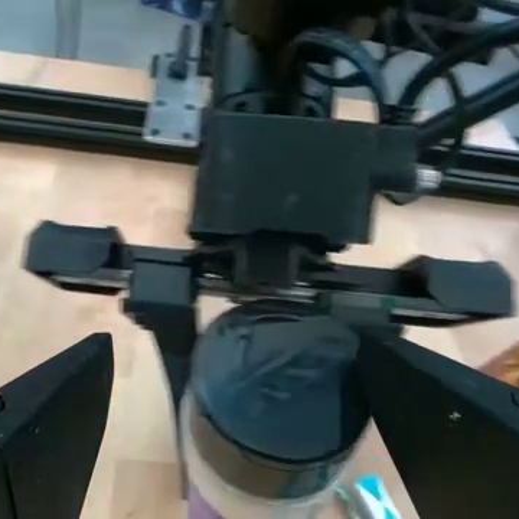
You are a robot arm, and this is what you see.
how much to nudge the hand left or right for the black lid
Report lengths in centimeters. right by 0.9
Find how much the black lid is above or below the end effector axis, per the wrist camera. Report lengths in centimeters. down by 0.6
